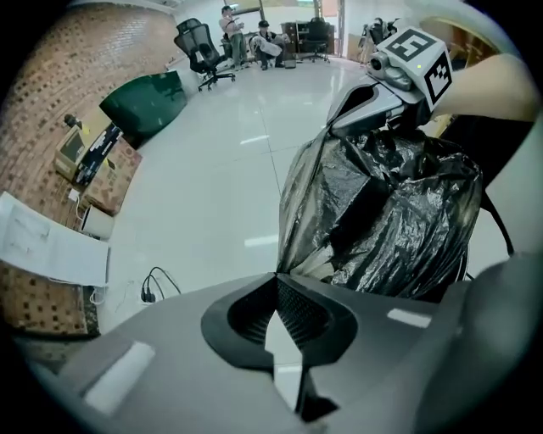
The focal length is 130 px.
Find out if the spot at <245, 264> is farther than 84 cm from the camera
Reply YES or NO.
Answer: NO.
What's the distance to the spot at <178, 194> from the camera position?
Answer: About 55.6 cm from the camera.
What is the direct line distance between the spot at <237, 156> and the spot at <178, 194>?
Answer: About 35.4 cm.
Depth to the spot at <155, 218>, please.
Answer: Maybe 52.1 cm.
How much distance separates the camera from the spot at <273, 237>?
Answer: 41.3 cm.
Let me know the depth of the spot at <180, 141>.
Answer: Looks like 79.6 cm.
